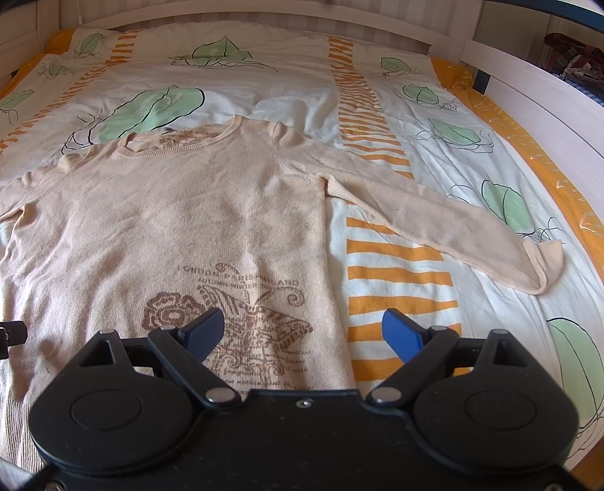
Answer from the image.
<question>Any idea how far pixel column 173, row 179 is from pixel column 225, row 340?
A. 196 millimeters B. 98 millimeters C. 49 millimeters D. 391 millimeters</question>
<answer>A. 196 millimeters</answer>
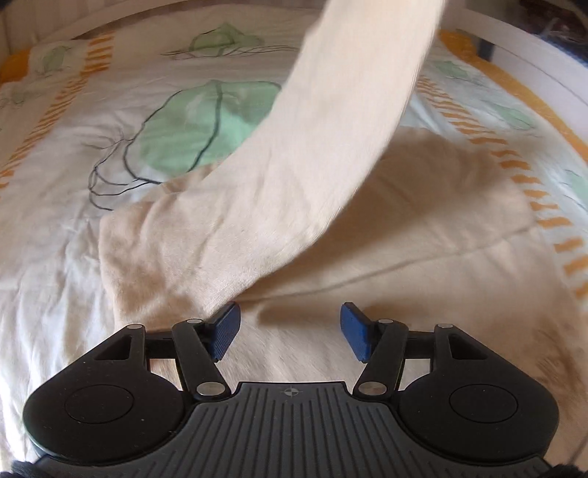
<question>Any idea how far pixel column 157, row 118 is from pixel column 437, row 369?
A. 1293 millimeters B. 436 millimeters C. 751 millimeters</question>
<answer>B. 436 millimeters</answer>
